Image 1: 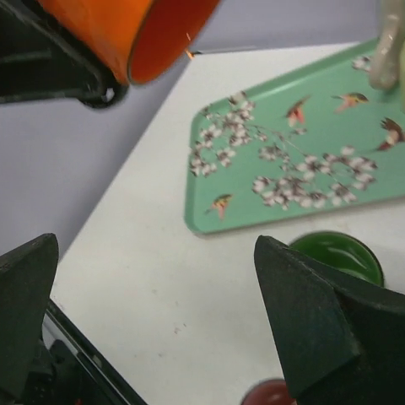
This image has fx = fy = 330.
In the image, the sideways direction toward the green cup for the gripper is right.
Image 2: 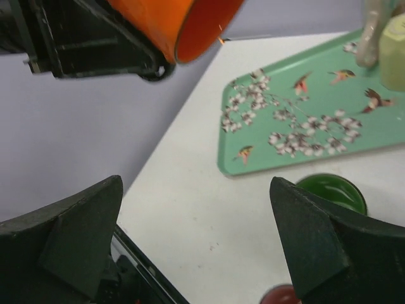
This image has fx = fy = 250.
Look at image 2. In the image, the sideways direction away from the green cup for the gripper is left.
